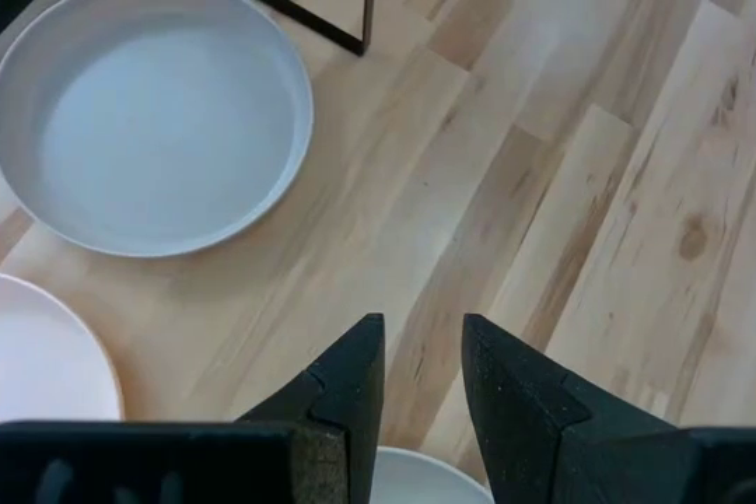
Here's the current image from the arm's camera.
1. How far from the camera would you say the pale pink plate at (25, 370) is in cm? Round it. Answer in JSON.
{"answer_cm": 25}
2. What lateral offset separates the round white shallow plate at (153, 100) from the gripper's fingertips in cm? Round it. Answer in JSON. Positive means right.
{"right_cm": -16}
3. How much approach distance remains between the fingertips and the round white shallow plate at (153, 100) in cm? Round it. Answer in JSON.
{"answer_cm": 21}
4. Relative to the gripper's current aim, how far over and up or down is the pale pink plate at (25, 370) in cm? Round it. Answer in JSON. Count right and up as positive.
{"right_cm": -21, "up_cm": -9}
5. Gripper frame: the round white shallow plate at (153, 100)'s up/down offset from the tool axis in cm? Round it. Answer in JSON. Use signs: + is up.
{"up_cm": 5}
